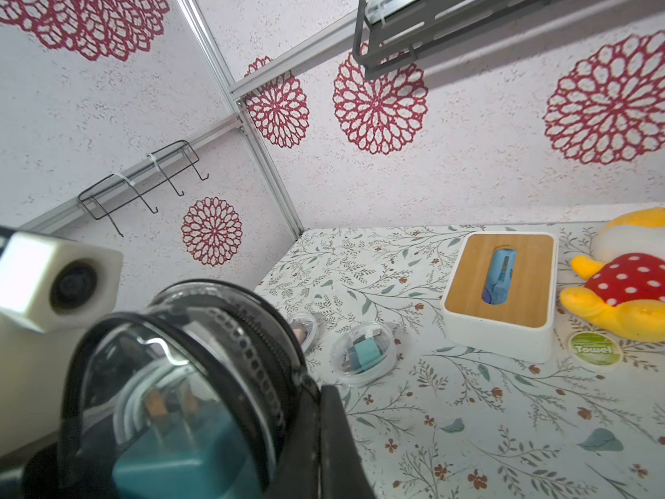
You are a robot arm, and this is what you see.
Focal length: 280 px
Is the camera closer to point (587, 344) than to point (222, 32)?
Answer: yes
Which is closest to the camera between point (71, 204) and point (460, 332)?
Answer: point (460, 332)
Which one is closer to the lens, point (298, 352) or point (387, 213), in this image?
Answer: point (298, 352)
Can you tell if point (633, 40) is more than 90cm away from the camera?
Answer: no
Estimate the true distance between point (222, 32) and point (387, 213). Use cm.
Answer: 58.5
